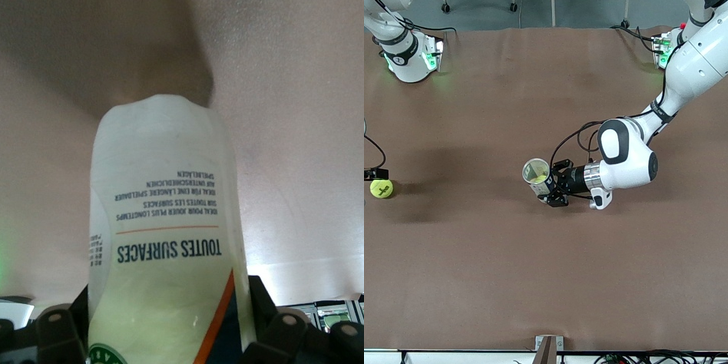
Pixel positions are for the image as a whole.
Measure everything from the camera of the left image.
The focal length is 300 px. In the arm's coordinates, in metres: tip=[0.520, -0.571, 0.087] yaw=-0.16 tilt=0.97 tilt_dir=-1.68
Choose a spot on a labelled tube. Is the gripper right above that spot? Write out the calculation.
Labelled tube: at (164, 248)
Spot straight below the gripper: (169, 150)
Error right in the image ≈ -0.001 m
Error up in the image ≈ 0.063 m, after correcting for the viewing angle (in raw pixels, the point is below the landing spot)
Image right, in the arm's axes = (cos(yaw), sin(yaw)) = (cos(-0.16), sin(-0.16)) = (0.987, -0.159)
Image up, in the arm's axes = (-sin(yaw), cos(yaw)) = (0.159, 0.987)
Move = error right × image right + error up × image up = -0.001 × (0.987, -0.159) + 0.063 × (0.159, 0.987) = (0.009, 0.062) m
Goal = tip + move = (0.520, -0.571) + (0.009, 0.062) = (0.529, -0.509) m
Distance to move = √(0.009² + 0.062²) = 0.063 m
Lined up (within 0.02 m)? 0.063 ≥ 0.02, so no
